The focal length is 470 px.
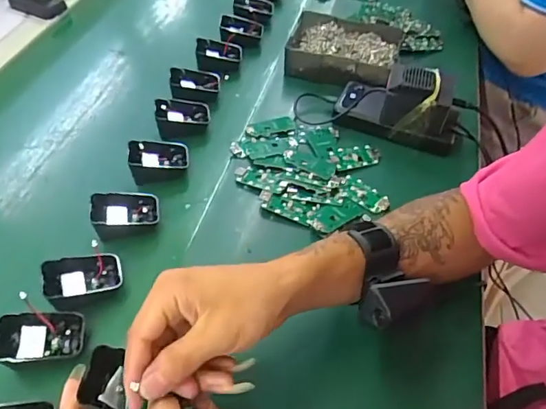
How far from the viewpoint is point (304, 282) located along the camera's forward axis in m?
0.341

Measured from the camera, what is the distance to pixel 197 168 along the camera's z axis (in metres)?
0.563

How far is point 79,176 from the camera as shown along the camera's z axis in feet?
2.004

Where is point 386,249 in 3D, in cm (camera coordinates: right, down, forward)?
(9.2, 3.6, 38.1)

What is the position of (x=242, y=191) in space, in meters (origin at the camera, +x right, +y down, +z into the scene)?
(-0.035, -0.015, 0.538)

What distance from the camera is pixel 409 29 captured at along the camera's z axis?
768 millimetres

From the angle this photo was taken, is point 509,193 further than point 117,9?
No

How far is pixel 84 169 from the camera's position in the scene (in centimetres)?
61.7

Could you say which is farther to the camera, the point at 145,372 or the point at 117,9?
the point at 117,9

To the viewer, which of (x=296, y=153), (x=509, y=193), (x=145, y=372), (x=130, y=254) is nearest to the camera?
(x=145, y=372)

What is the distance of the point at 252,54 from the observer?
73.9cm

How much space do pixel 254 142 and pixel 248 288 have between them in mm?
307

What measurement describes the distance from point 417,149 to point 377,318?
1.028 feet

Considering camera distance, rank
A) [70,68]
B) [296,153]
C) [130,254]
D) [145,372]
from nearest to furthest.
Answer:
[145,372] < [130,254] < [296,153] < [70,68]

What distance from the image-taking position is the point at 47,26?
0.825 m

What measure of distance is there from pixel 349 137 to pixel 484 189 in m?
0.226

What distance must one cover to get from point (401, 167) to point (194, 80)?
307mm

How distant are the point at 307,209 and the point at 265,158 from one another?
92 mm

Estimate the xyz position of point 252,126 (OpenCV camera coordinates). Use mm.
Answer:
(-27, -100, 604)

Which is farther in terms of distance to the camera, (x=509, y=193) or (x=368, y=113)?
(x=368, y=113)

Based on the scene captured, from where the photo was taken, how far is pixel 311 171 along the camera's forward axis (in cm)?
54.9

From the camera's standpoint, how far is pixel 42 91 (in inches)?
31.77

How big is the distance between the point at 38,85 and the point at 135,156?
381 mm
